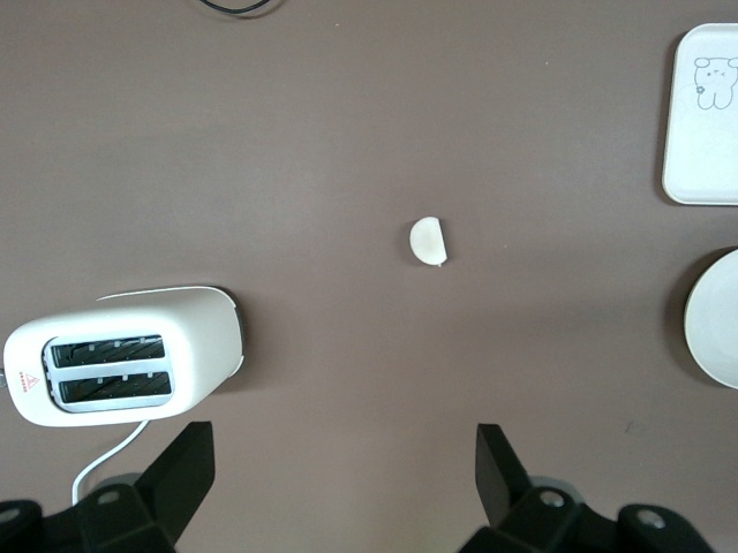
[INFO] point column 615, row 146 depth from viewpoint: 57.9 centimeters
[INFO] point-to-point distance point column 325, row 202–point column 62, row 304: 40.9 centimeters
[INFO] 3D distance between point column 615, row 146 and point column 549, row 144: 8.5 centimeters
